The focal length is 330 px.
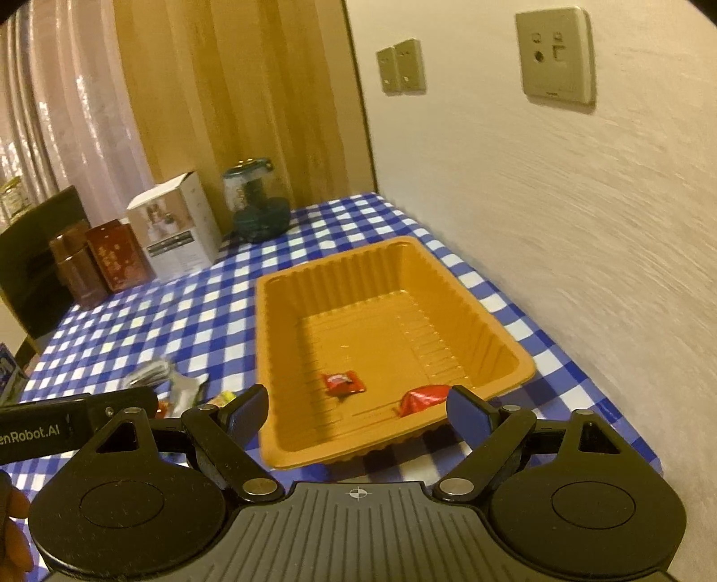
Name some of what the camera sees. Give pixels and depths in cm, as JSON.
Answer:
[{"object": "small red candy", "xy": [342, 382], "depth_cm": 32.2}, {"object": "orange tray", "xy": [268, 323], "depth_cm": 35.0}, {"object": "red packet", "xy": [424, 398], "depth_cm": 26.2}]

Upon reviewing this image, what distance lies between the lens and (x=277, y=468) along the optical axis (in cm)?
21.1

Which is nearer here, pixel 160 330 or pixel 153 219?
pixel 160 330

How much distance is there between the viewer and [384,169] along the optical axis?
714 mm

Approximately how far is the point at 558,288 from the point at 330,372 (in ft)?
0.858

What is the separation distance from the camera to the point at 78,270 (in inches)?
22.27

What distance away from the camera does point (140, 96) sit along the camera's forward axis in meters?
0.507

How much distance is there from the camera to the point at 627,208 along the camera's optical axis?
18.9 centimetres

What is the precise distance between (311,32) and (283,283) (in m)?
0.588

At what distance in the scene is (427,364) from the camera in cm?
34.4

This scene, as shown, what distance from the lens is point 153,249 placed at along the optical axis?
1.934 feet

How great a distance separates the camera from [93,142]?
3.545 feet

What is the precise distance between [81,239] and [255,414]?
2.500 ft

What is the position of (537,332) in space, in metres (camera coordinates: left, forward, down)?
(-0.206, 0.345, 0.025)

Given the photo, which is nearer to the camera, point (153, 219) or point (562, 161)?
point (562, 161)

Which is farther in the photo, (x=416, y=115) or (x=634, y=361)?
(x=416, y=115)

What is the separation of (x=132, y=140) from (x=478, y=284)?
1.630 meters

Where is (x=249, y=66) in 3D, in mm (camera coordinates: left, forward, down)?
(232, 554, -525)
